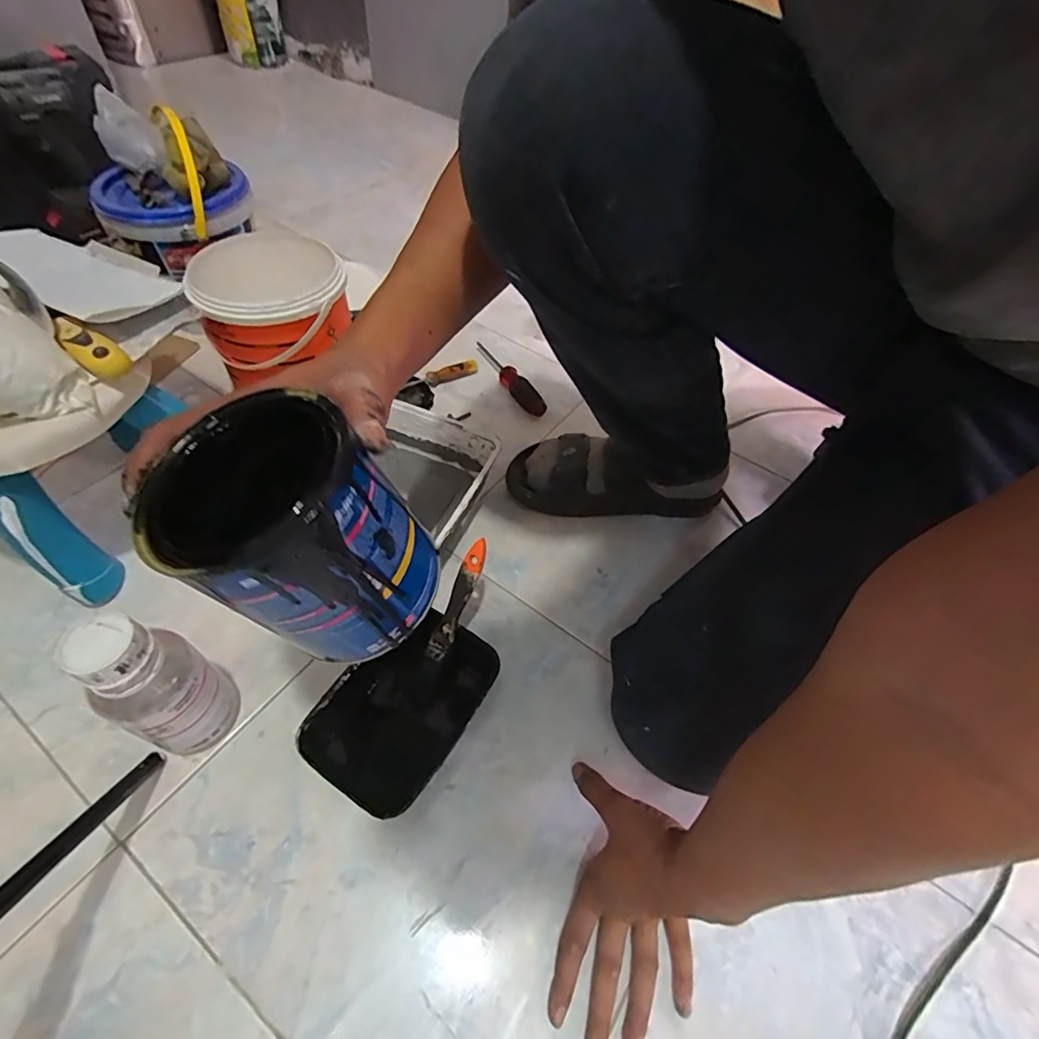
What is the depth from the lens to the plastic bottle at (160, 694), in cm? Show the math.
Edge pixels: (64, 633), (232, 729)
True span across the view ~ 15.9 cm
Span in the image = sqrt((232 - 64)**2 + (729 - 633)**2) = 193 px
Focal length ~ 520 px
Distance = focal length * true span / span in the image = 520 * 15.9 / 193 = 42.8 cm
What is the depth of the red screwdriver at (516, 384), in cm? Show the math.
Edge pixels: (476, 341), (540, 417)
True span across the view ~ 15.4 cm
Span in the image = sqrt((540 - 476)**2 + (417 - 341)**2) = 99 px
Distance = focal length * true span / span in the image = 520 * 15.4 / 99 = 80.9 cm
